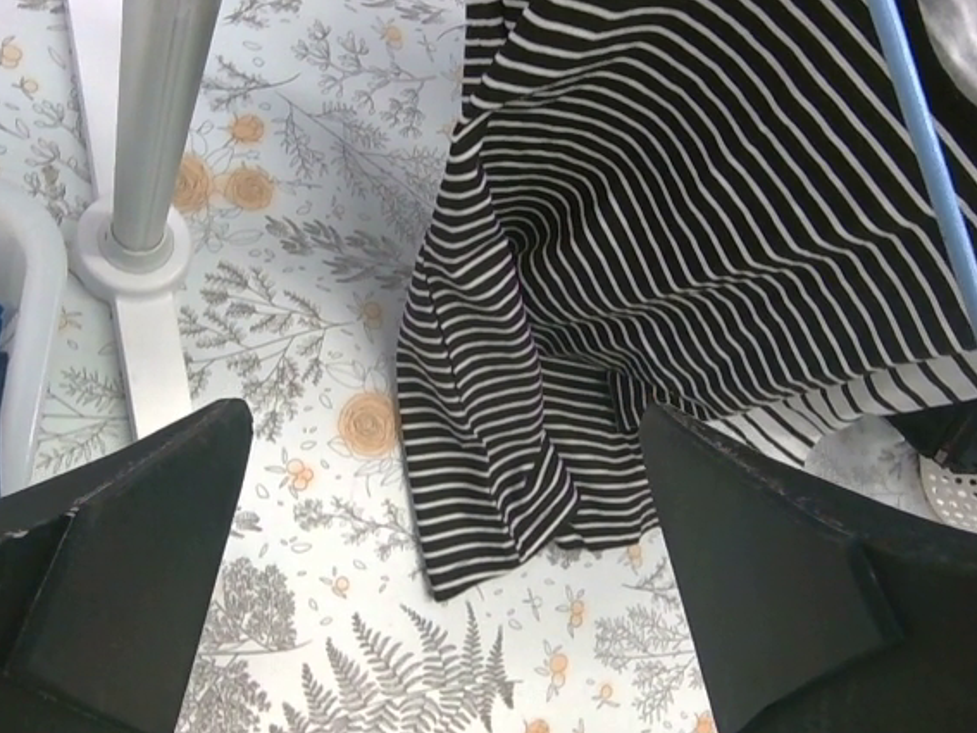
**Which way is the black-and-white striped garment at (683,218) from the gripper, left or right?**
I'd say right.

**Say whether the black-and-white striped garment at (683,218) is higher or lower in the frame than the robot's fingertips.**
The black-and-white striped garment at (683,218) is higher in the frame.

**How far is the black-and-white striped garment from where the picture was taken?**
The depth is 310 mm.

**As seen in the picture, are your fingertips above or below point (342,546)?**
The fingertips appear above point (342,546) in the picture.

